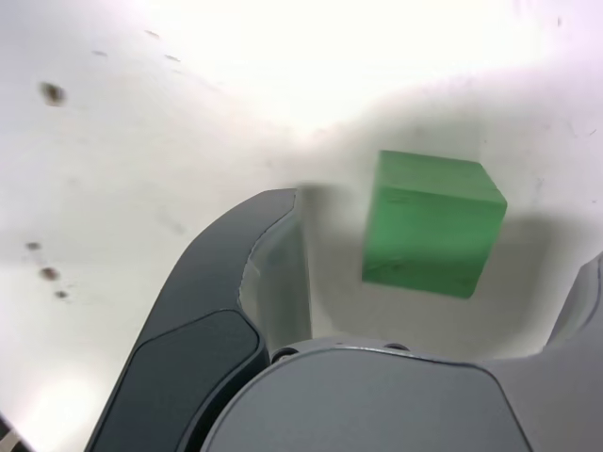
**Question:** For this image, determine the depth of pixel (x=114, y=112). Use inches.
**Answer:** 6.6in

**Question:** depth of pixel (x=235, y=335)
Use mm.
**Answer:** 70mm

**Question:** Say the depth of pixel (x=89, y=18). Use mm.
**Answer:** 149mm

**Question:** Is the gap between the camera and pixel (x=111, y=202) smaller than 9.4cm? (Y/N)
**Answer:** N

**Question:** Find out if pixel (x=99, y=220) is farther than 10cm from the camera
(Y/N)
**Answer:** Y

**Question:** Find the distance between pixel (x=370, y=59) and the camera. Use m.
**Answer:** 0.136m

